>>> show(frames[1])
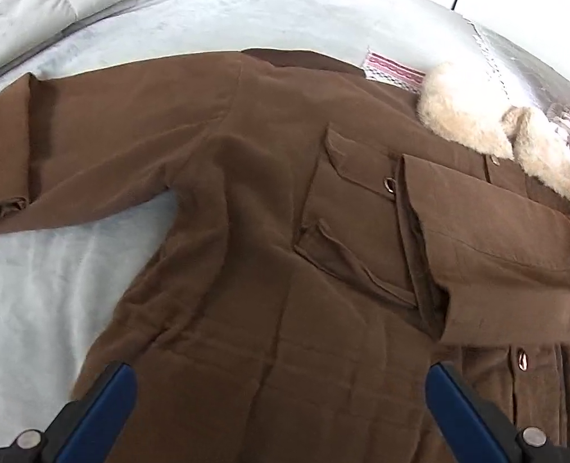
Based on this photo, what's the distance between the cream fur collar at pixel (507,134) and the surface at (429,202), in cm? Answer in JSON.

{"value_cm": 22.0}

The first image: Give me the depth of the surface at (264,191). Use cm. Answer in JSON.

{"value_cm": 22.0}

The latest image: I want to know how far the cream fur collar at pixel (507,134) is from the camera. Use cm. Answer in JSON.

{"value_cm": 35.7}

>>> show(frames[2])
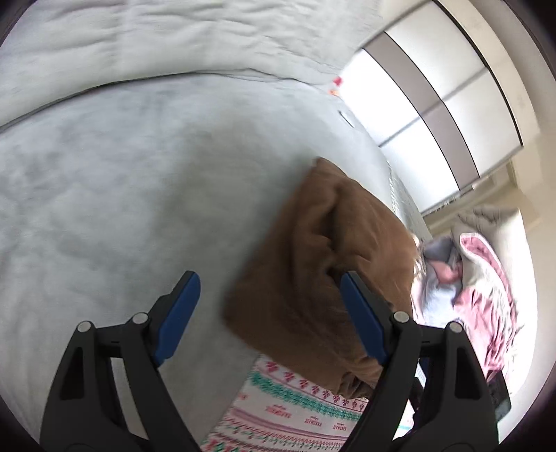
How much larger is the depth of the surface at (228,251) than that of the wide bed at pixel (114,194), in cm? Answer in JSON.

{"value_cm": 6.6}

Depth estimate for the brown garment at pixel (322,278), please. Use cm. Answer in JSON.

{"value_cm": 17.3}

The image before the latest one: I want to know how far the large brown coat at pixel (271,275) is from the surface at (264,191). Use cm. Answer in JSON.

{"value_cm": 6.1}

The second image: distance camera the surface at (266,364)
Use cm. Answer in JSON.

{"value_cm": 18.6}

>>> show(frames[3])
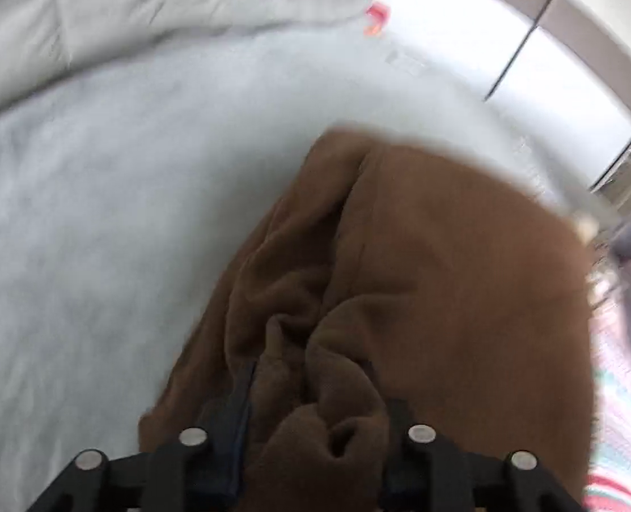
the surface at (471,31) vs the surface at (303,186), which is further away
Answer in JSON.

{"value": "surface at (471,31)"}

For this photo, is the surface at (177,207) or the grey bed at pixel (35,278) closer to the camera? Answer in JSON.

{"value": "grey bed at pixel (35,278)"}

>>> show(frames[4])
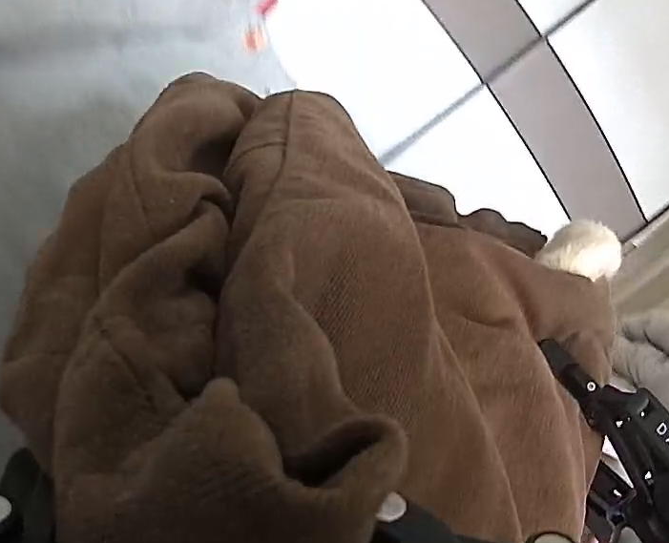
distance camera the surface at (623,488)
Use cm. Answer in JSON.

{"value_cm": 27.7}

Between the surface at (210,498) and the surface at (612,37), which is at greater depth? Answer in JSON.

{"value": "surface at (612,37)"}

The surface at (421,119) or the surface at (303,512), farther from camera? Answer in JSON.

{"value": "surface at (421,119)"}

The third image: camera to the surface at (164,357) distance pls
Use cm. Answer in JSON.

{"value_cm": 17.1}

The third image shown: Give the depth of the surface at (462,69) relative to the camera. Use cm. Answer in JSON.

{"value_cm": 158.1}

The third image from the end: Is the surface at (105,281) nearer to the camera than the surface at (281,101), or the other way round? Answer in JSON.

{"value": "surface at (105,281)"}

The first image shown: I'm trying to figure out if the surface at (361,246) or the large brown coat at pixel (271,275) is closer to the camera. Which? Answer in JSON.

{"value": "large brown coat at pixel (271,275)"}

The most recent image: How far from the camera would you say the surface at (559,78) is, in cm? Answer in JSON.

{"value_cm": 201.6}

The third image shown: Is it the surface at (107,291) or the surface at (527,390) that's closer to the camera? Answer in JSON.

{"value": "surface at (527,390)"}

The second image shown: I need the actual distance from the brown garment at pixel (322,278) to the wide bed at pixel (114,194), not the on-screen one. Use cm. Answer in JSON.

{"value_cm": 20.1}

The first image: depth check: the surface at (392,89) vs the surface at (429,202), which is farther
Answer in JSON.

{"value": "surface at (392,89)"}

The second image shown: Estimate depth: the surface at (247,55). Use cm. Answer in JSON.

{"value_cm": 30.0}

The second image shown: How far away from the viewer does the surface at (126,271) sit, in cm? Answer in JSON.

{"value_cm": 14.4}

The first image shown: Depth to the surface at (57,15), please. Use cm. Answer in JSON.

{"value_cm": 26.5}

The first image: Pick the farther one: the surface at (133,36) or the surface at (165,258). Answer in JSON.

{"value": "surface at (133,36)"}

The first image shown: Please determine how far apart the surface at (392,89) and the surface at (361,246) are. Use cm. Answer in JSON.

{"value_cm": 22.9}

